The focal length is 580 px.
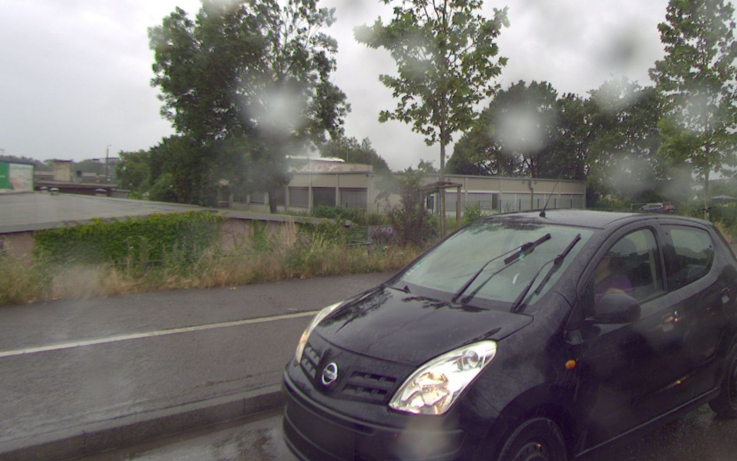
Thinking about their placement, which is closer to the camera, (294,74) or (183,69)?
(183,69)

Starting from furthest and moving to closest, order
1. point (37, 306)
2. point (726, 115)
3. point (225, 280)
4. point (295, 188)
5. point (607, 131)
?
1. point (607, 131)
2. point (295, 188)
3. point (726, 115)
4. point (225, 280)
5. point (37, 306)

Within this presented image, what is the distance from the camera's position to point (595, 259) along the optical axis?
348 cm

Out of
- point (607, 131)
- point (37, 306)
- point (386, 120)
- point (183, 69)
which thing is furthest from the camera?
point (607, 131)

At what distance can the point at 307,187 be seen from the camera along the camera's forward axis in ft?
182

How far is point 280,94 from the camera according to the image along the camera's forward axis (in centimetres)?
3591

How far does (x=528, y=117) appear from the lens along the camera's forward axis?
228ft

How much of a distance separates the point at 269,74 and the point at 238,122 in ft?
13.1

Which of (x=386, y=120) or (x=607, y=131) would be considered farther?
(x=607, y=131)

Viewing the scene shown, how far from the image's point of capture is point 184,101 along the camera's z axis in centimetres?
3559

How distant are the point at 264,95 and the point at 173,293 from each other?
97.8ft

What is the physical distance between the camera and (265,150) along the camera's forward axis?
109 ft

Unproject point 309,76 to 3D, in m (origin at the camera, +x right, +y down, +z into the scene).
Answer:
(-3.81, -9.71, 37.91)

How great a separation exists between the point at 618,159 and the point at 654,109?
720 centimetres

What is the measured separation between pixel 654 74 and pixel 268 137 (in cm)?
2238

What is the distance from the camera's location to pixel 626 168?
56870 millimetres

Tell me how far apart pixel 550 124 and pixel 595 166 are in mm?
12166

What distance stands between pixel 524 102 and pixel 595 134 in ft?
47.9

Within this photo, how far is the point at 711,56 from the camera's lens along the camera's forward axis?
18199mm

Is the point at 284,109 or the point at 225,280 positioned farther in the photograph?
the point at 284,109

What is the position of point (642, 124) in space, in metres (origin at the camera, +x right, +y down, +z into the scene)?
(29.29, -10.94, 58.93)

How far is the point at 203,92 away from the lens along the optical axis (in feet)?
105

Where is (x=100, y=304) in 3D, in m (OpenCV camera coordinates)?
(-3.07, 0.81, 7.10)
